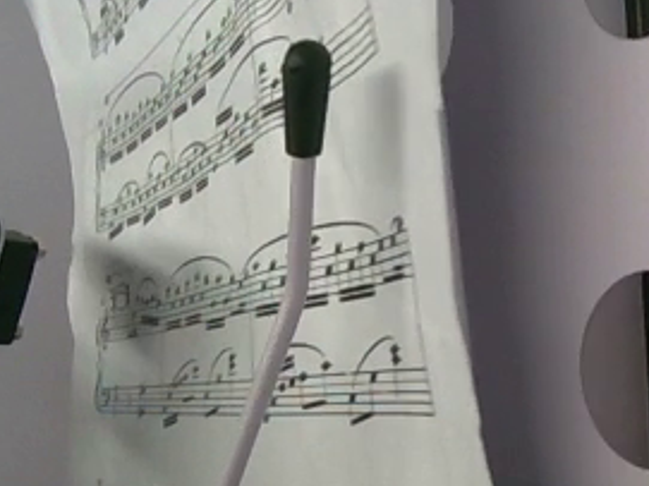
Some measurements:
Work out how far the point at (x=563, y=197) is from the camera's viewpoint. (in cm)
10.2cm.
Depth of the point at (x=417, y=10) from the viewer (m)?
0.116m.
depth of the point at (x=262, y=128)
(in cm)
15.3cm.
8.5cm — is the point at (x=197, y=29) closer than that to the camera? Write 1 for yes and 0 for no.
0
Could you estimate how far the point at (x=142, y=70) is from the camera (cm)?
20.3cm.
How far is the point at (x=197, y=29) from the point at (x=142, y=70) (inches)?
1.1in.
